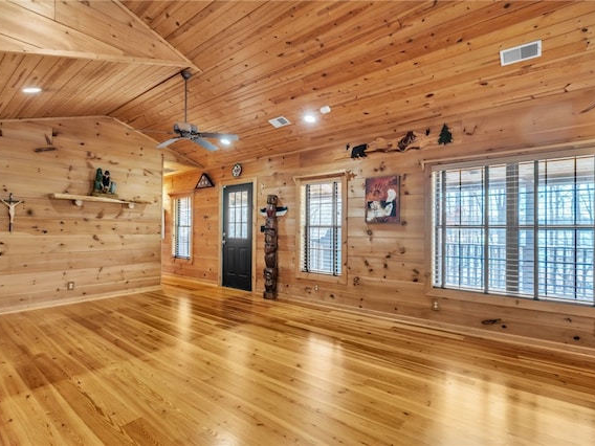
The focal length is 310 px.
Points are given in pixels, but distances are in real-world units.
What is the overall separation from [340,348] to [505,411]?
149 cm

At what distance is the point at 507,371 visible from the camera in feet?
9.33

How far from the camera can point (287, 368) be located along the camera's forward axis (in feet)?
9.17

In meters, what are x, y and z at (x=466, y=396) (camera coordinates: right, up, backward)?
(1.28, -1.32, -2.40)

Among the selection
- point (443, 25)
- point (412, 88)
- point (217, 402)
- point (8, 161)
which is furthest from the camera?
point (8, 161)

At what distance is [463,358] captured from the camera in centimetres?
310

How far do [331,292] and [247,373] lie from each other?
8.43ft

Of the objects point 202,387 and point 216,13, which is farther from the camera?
point 216,13

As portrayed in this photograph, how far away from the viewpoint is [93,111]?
5034 millimetres

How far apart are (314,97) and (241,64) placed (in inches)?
39.5

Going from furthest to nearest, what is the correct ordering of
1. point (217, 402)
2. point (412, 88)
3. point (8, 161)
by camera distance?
point (8, 161) > point (412, 88) > point (217, 402)

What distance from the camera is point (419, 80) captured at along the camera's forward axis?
346cm

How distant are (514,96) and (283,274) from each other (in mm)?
4130

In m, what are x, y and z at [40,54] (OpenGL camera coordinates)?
(-2.26, 1.48, -2.65)

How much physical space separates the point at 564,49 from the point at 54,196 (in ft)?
21.7

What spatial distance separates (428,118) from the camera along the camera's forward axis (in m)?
4.09

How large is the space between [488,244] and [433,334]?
4.17ft

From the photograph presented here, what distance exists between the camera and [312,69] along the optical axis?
3.53 meters

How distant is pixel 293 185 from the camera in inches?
218

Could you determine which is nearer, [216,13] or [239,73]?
[216,13]

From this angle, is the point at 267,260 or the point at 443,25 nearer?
the point at 443,25

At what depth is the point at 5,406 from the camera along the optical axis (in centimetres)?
208

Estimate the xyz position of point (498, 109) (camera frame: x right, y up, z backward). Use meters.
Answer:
(2.32, 1.31, -3.67)
